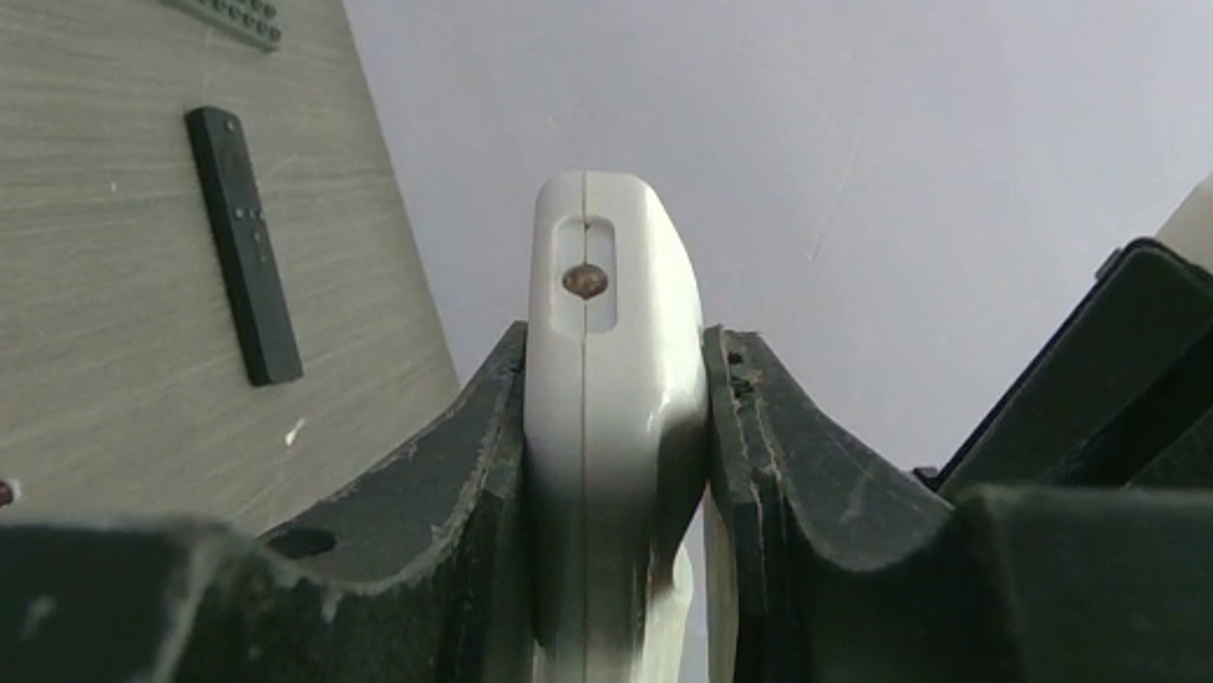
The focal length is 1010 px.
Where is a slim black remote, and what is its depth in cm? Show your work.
Pixel: (260, 314)
Edge pixels: (208, 108), (277, 382)
Size in the image = √((277 − 208)² + (382 − 108)²) = 283 px
True size ≈ 14.9 cm
Distance = focal length × true size / size in the image = 1010 × 14.9 / 283 = 53.2 cm
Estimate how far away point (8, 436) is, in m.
0.349
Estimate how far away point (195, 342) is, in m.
0.478
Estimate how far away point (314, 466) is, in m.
0.551
